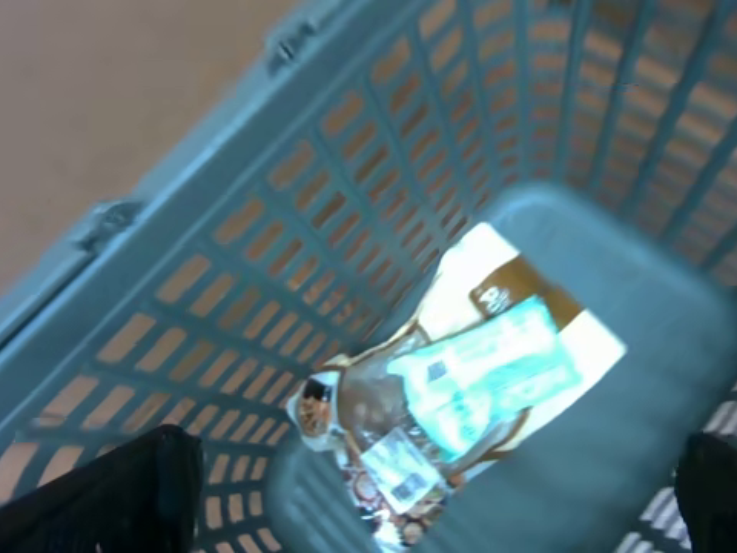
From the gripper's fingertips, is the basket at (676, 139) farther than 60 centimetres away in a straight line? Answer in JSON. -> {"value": false}
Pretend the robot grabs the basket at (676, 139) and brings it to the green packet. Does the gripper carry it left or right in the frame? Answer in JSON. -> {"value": "left"}
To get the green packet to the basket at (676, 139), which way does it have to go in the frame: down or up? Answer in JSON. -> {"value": "up"}
